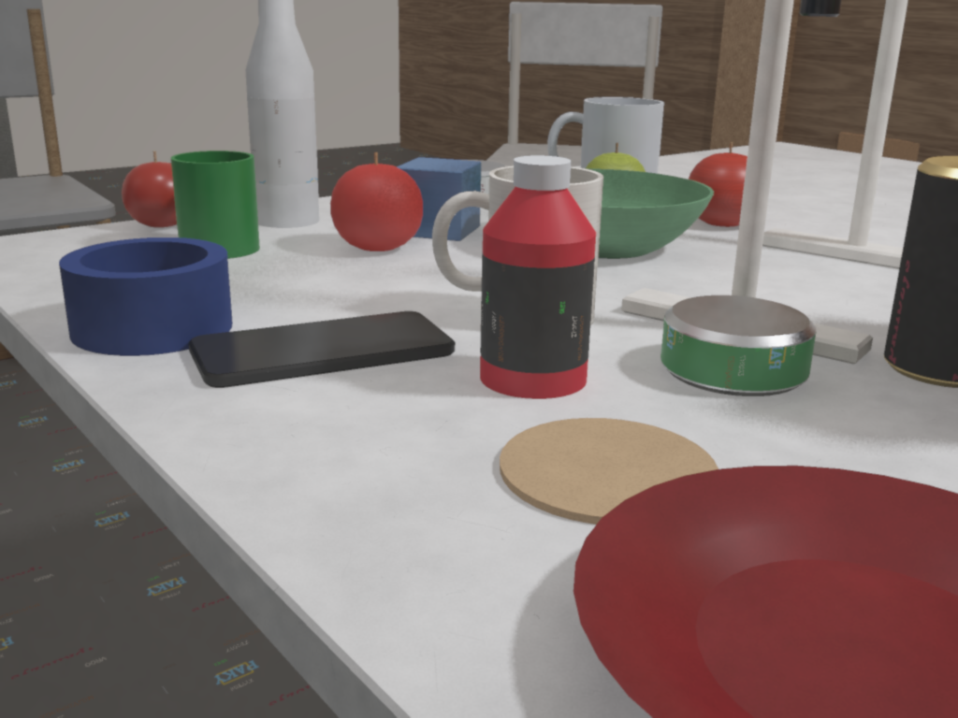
When the coaster at column 594, row 464 and the can at column 737, row 345 are compared by camera distance, the farther is the can.
The image puts the bottle at column 537, row 286 at a depth of 19.5 inches.
The spot at pixel column 674, row 688 appears at a camera distance of 11.1 inches.
The estimated depth of the spot at pixel column 940, row 479 from the camera is 17.3 inches.
